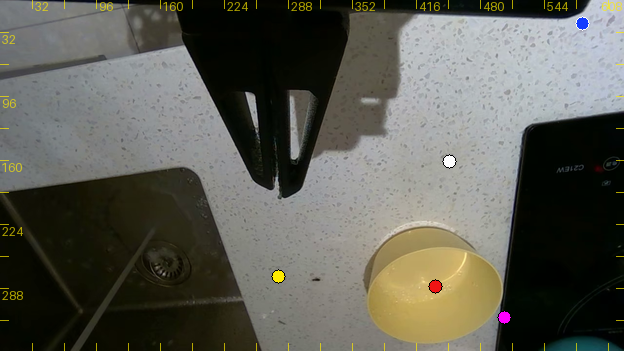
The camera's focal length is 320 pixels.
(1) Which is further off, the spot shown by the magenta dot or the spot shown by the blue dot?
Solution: spot shown by the magenta dot
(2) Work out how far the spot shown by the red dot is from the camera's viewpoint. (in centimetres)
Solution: 34.8
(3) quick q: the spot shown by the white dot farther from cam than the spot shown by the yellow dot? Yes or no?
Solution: no
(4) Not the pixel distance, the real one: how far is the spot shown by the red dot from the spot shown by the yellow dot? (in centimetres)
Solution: 17.3
